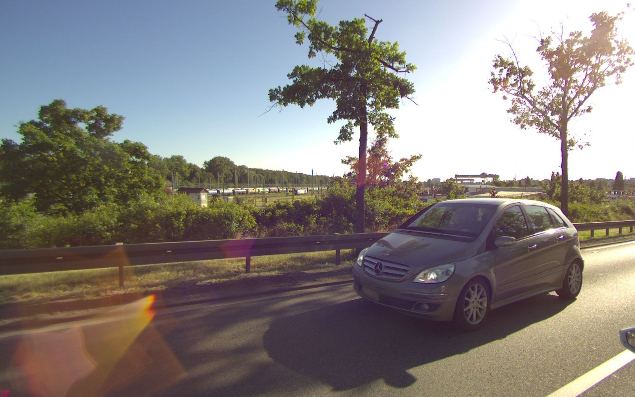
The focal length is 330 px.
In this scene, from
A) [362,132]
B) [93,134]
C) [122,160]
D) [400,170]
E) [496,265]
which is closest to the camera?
[496,265]

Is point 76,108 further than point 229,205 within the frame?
Yes

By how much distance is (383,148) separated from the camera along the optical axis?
15.7 metres

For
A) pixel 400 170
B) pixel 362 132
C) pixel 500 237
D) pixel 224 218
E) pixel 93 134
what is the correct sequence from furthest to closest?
pixel 400 170
pixel 93 134
pixel 224 218
pixel 362 132
pixel 500 237

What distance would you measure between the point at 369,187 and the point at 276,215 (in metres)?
4.96

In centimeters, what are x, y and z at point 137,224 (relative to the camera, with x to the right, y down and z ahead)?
(-488, 59, 873)

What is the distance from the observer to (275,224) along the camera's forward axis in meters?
10.5

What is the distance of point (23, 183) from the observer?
1185cm

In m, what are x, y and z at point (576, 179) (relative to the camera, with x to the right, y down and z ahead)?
(24.67, -1.97, 31.36)

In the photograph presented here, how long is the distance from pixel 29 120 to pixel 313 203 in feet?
36.0

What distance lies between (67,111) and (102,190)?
3208mm

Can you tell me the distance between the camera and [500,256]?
14.2 feet

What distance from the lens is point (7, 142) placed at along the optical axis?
12196mm

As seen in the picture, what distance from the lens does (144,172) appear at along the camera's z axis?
13.4m

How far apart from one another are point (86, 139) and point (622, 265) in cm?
1821

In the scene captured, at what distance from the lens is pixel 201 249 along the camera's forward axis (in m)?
5.21

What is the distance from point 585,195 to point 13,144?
140ft

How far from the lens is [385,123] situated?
321 inches

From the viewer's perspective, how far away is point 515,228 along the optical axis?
4.70 m

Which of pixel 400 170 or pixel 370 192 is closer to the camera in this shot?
pixel 370 192

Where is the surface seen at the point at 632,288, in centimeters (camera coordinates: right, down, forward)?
(562, 152, 586)

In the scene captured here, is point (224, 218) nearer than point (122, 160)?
Yes

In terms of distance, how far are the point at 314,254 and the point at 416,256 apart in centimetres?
346
